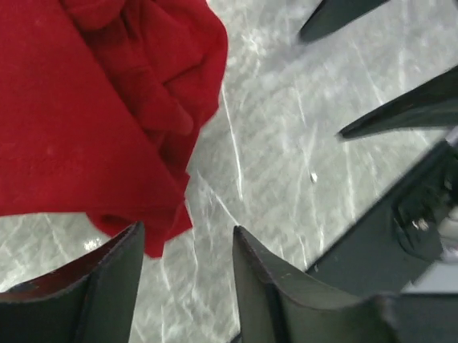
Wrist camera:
Compared with the jaws, is the dark red t-shirt located at (x=41, y=104) on the left or the right?

To reach the dark red t-shirt located at (x=41, y=104), the hand has to go left.

How far forward is the dark red t-shirt located at (x=41, y=104), measured from the fingertips along where the gripper points?

Moving straight along its axis, the tool tip reaches the level of the dark red t-shirt located at (x=41, y=104) after 39 millimetres.

